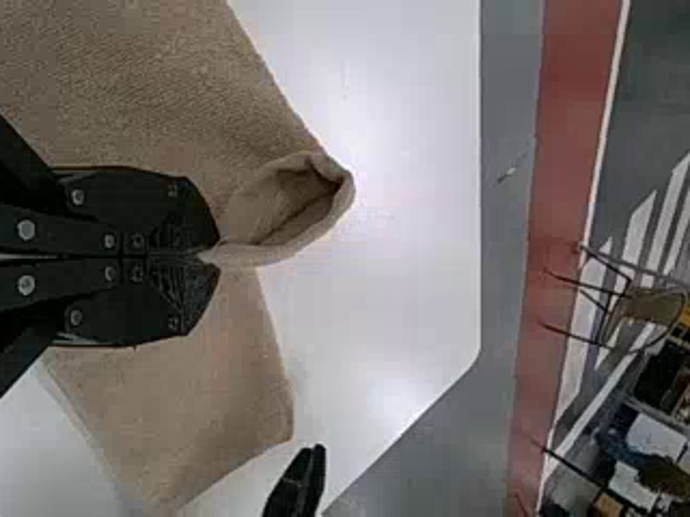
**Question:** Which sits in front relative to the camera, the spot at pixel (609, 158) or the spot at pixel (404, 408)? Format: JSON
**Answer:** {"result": "spot at pixel (404, 408)"}

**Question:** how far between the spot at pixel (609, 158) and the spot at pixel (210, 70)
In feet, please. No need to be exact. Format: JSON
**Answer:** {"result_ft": 12}

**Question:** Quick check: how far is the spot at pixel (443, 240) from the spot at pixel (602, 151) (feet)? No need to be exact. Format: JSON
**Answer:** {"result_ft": 10}

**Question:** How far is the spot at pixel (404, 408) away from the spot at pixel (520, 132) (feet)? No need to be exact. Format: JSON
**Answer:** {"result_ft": 7}

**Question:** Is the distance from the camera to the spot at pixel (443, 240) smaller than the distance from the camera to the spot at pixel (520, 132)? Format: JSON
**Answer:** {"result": true}

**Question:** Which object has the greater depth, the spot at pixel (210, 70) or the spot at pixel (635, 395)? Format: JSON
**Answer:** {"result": "spot at pixel (635, 395)"}

